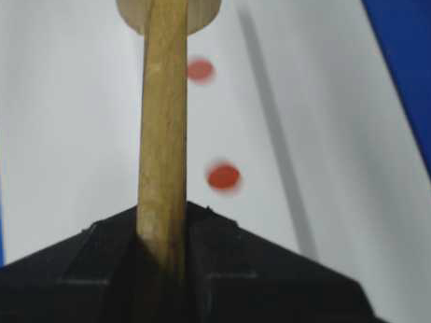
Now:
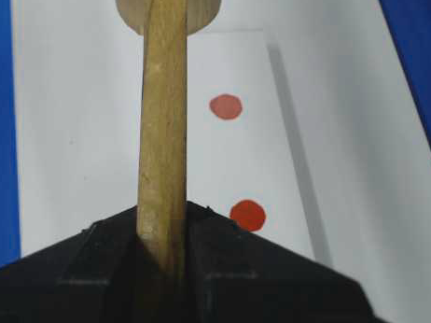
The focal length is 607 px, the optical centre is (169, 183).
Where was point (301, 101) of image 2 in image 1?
[275, 67]
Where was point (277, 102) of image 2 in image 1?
[250, 67]
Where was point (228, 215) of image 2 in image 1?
[204, 177]
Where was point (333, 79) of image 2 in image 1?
[306, 45]
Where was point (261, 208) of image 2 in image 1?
[237, 170]
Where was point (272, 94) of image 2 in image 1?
[246, 60]
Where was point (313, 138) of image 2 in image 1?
[288, 102]
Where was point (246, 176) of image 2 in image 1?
[221, 140]
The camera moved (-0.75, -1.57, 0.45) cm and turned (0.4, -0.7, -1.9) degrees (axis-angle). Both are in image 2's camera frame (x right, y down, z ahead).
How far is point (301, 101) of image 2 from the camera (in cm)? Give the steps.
In image 1: (275, 67)
Lens distortion: small
Without the rotation = (275, 67) rotated by (-0.4, 0.7, 1.9) degrees = (286, 75)
Disparity in y = 75 − 101 = -26 px
Pixels from centre = 75 − 183 = -108 px
Depth = (focal length × move down − pixels from centre × move ahead) ÷ disparity = (607 × (-1.57) − (-108) × 0.45) ÷ (-26) = (-952.99 − (-48.6)) ÷ (-26) = -904.39 ÷ (-26) = 34.8 cm
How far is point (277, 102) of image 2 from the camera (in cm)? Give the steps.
In image 1: (250, 67)
Lens distortion: small
Without the rotation = (250, 67) rotated by (-0.4, 0.7, 1.9) degrees = (261, 74)
Disparity in y = 74 − 102 = -28 px
Pixels from centre = 74 − 183 = -109 px
Depth = (focal length × move down − pixels from centre × move ahead) ÷ disparity = (607 × (-1.57) − (-109) × 0.45) ÷ (-28) = (-952.99 − (-49.05)) ÷ (-28) = -903.94 ÷ (-28) = 32.3 cm
